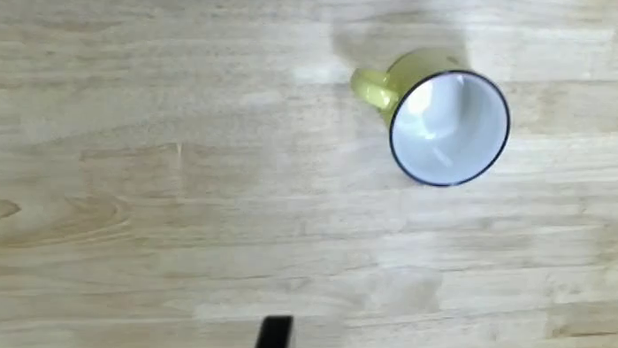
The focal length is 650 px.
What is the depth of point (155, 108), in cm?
55.3
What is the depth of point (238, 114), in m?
0.565
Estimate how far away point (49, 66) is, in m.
0.524
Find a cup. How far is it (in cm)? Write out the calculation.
Position in the image: (448, 129)
Endpoints: (404, 54), (478, 177)
Span in pixels = sqrt((478 - 404)**2 + (177 - 54)**2) = 144 px
True span ~ 11.9 cm
Distance from the camera = focal length * true span / span in pixels = 650 * 11.9 / 144 = 53.7 cm
